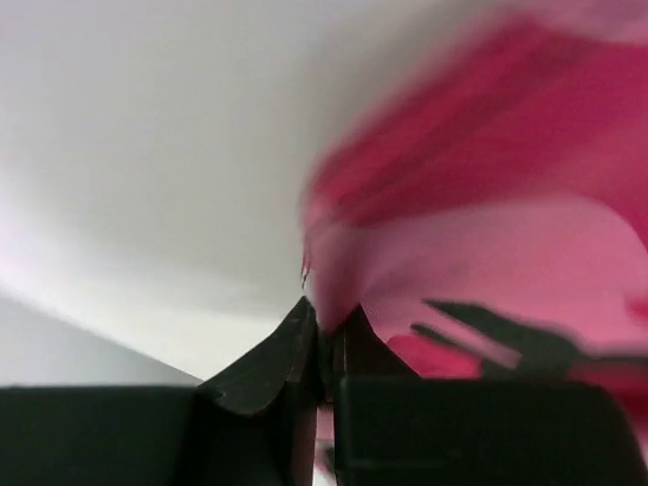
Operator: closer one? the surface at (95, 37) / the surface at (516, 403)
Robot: The surface at (516, 403), it seems.
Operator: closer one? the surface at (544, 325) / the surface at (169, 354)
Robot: The surface at (544, 325), it seems.
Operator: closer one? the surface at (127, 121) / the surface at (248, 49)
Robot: The surface at (248, 49), it seems.
